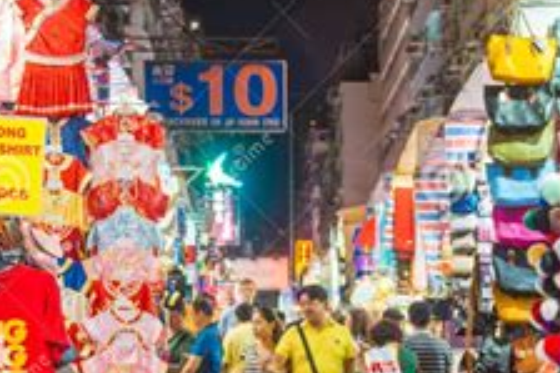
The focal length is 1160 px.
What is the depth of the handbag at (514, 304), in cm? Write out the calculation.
Edge pixels: (494, 300), (536, 300)
Real size: about 30.9 cm
Size in pixels = 536 - 494 = 42 px
Distance from the camera = focal length * real size / size in pixels = 1160 * 30.9 / 42 = 853.4 cm
